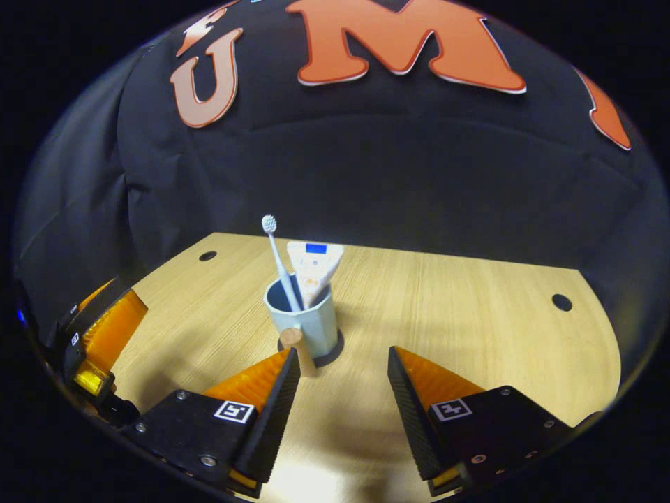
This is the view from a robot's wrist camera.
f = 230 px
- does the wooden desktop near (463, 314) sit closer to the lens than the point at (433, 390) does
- no
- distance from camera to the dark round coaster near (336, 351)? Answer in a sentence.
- The z-distance from the camera to the dark round coaster near (336, 351) is 25.5 cm.
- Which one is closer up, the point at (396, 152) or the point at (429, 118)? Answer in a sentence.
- Of the point at (396, 152) and the point at (429, 118), the shallower in depth is the point at (429, 118).
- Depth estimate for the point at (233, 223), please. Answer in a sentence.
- Relative to the camera, the point at (233, 223) sits at a depth of 59.8 cm.
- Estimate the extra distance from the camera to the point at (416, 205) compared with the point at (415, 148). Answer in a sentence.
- The depth of the point at (416, 205) exceeds that of the point at (415, 148) by 7.7 cm.
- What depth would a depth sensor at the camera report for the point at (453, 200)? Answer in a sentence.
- The point at (453, 200) sits 35.0 cm from the camera.
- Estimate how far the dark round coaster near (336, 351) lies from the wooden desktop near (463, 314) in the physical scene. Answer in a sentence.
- The actual distance between the wooden desktop near (463, 314) and the dark round coaster near (336, 351) is close to 19.2 cm.
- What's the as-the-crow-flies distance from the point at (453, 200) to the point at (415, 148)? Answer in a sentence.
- distance from the point at (453, 200) to the point at (415, 148) is roughly 12.6 cm
